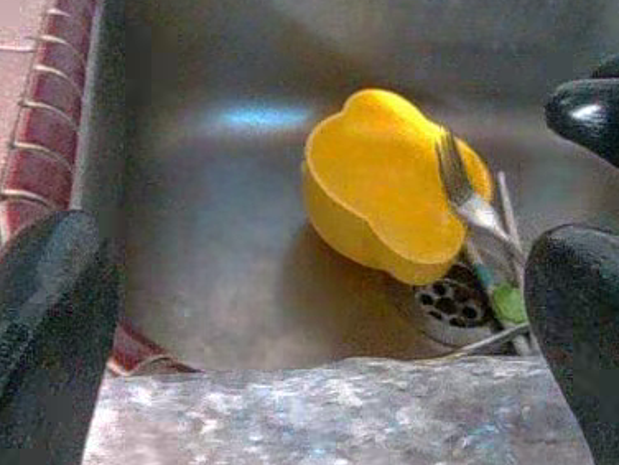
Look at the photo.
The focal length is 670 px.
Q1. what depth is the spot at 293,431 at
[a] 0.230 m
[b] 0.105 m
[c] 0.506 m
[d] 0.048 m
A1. b

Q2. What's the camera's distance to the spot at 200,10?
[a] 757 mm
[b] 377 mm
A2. b

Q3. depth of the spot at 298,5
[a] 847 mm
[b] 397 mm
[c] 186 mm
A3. b

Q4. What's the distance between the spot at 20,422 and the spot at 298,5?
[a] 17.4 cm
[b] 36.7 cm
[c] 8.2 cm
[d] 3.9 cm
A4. b

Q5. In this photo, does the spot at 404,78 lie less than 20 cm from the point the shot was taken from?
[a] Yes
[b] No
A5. b

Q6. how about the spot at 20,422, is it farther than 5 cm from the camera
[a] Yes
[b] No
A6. a

